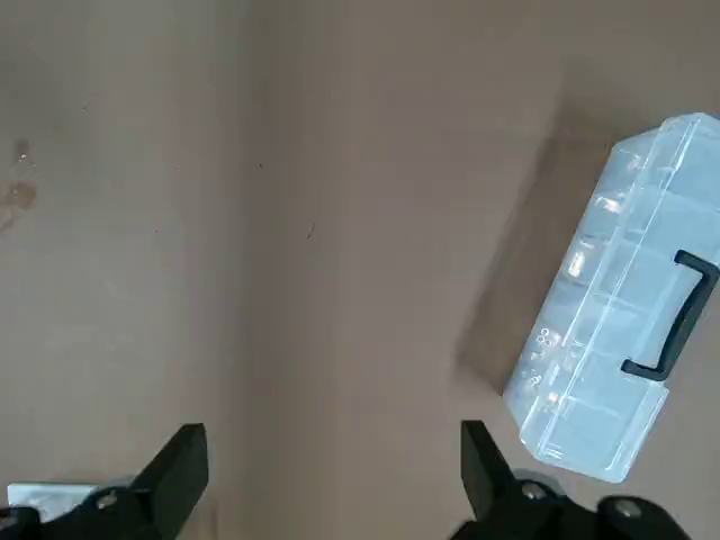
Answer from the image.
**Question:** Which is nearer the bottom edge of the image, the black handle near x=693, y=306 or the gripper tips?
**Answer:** the gripper tips

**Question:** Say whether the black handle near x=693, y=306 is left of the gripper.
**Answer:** no

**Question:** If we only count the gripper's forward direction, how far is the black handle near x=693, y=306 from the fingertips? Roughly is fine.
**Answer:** around 0.27 m

